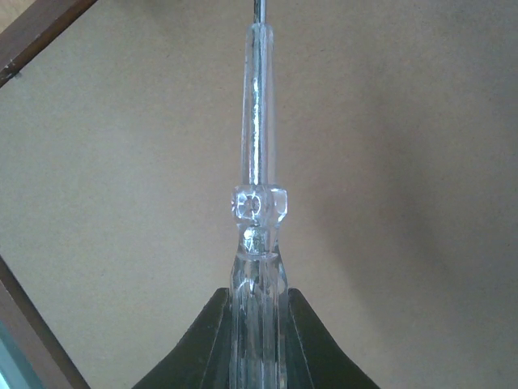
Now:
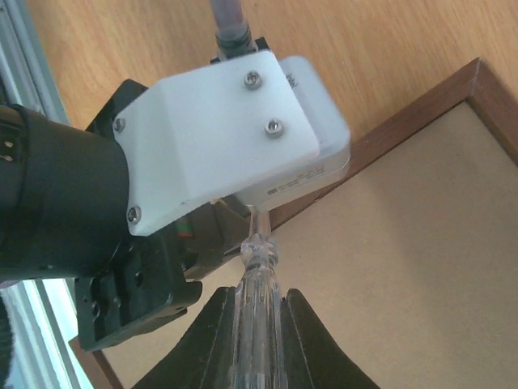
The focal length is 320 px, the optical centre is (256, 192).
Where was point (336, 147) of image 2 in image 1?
moved
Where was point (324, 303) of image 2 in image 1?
[153, 110]
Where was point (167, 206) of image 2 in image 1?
out of view
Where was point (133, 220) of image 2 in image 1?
out of view
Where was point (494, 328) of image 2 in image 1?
[345, 87]
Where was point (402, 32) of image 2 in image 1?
out of view
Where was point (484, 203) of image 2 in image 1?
out of view
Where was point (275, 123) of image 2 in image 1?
moved
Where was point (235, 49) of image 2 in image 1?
moved
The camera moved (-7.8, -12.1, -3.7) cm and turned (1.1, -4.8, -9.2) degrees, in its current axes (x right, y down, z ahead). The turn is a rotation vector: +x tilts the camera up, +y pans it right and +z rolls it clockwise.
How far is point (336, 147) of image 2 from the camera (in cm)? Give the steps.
Match in image 1: it moved, so can't triangulate
Depth by eye ≈ 9.9 cm
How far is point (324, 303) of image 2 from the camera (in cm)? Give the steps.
Match in image 1: (153, 110)
Lens distortion: small
With the camera's turn undone = (153, 110) rotated by (-1.1, 4.8, 9.2) degrees = (196, 105)
Parallax in y = 105 − 303 = -198 px
Pixels from centre = 105 − 192 = -87 px
Depth = (focal length × move down − pixels from centre × move ahead) / parallax = (320 × (-12.1) − (-87) × (-3.7)) / (-198) = (-3872 − 321.9) / (-198) = -4193.9 / (-198) = 21.2 cm
